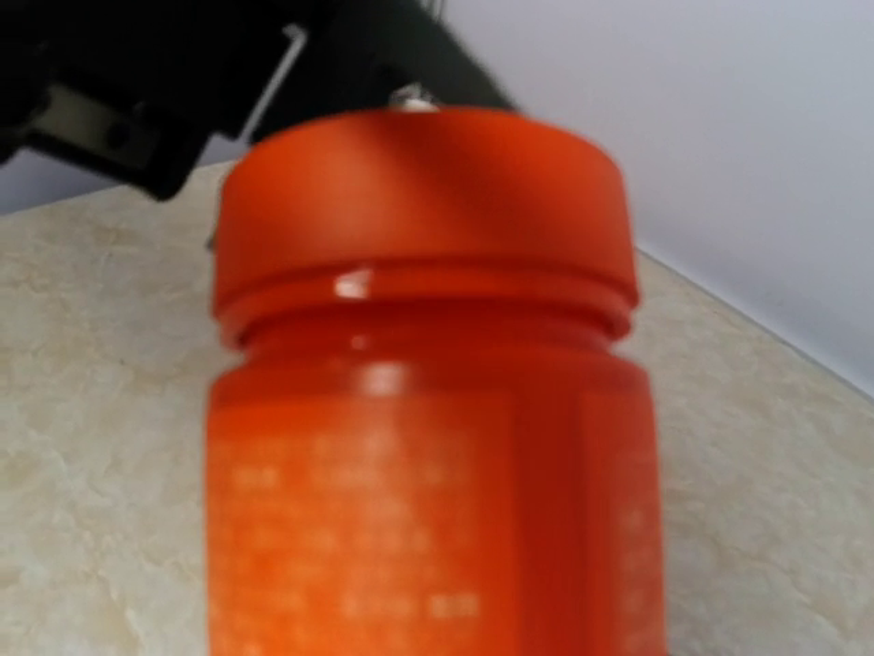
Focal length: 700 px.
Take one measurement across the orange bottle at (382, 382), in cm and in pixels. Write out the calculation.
Physical size ~ 4.5 cm
Edge pixels: (217, 382), (646, 382)
Size in the image = 646 - 217 = 429 px
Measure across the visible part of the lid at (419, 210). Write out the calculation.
Physical size ~ 4.4 cm
Edge pixels: (219, 214), (625, 206)
Size in the image = sqrt((625 - 219)**2 + (214 - 206)**2) = 406 px
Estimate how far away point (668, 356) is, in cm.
51.2
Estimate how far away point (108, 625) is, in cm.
29.6
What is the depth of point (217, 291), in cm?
7.3
